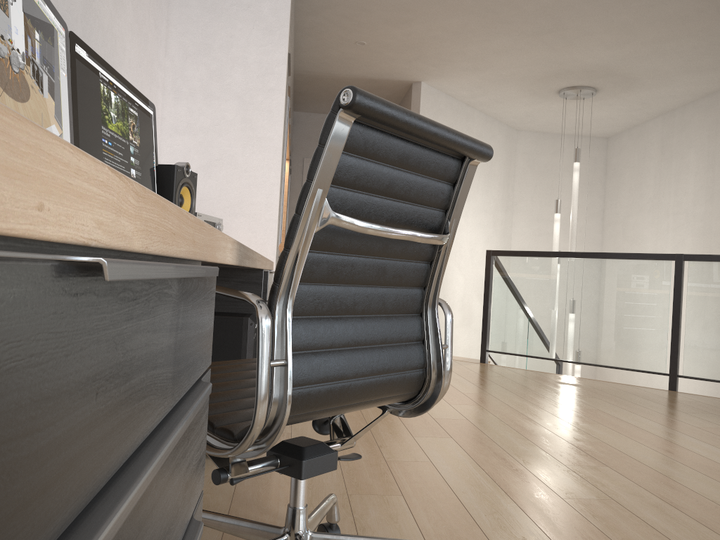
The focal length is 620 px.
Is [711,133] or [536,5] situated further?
[711,133]

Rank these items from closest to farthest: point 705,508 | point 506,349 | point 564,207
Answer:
point 705,508 → point 506,349 → point 564,207

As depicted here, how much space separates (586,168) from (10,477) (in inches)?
339

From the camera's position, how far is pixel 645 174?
724cm

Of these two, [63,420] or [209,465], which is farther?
[209,465]

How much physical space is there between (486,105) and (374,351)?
20.6 ft

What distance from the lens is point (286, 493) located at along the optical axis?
1.97 metres

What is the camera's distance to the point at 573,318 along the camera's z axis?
504 centimetres

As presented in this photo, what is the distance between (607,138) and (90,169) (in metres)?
8.73

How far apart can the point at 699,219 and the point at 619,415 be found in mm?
3554

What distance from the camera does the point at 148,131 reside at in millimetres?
2182

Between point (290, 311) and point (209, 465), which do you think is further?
point (209, 465)

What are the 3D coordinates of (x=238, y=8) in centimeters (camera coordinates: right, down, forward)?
(-61, -132, 314)

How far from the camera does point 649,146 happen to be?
23.6ft

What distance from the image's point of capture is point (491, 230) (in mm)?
7587

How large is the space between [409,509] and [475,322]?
5.59 metres

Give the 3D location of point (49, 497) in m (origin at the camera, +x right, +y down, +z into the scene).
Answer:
(-0.13, 0.09, 0.26)

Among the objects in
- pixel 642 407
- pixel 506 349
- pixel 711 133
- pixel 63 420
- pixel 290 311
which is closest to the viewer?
pixel 63 420

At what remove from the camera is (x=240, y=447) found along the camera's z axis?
971 millimetres

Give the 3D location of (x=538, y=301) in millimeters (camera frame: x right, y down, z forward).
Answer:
(1501, 268, 5231)

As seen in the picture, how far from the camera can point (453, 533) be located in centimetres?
174

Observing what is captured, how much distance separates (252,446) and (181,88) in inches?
99.1

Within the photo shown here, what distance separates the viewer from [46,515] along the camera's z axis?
253 mm
